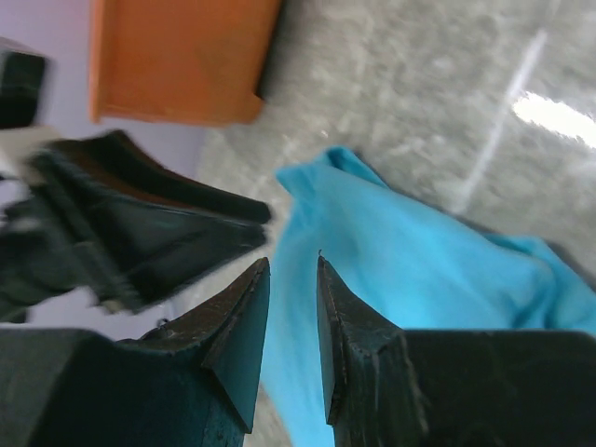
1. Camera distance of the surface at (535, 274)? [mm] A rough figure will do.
147mm.
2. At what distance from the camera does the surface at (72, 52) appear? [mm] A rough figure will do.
511mm.
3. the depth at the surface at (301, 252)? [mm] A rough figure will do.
296mm.
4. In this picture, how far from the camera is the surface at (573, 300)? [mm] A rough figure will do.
146mm.
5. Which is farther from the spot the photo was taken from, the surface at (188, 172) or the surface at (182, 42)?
The surface at (188, 172).
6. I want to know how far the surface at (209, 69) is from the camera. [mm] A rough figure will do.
356mm.
